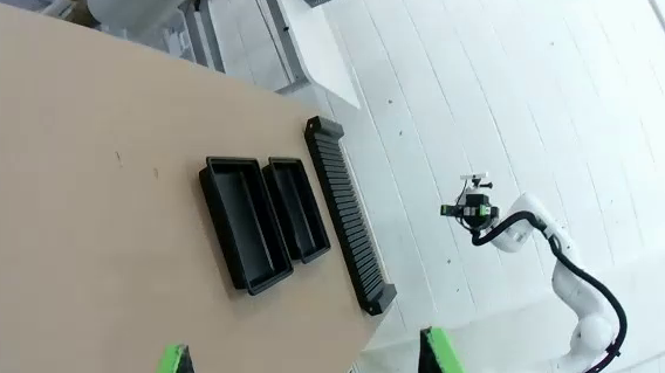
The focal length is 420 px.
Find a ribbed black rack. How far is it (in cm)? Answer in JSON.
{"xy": [323, 133], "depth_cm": 101.0}
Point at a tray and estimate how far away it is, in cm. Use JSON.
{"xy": [234, 191], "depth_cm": 62.0}
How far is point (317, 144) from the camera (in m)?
0.967
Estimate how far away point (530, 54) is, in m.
1.841
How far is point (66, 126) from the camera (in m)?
0.365
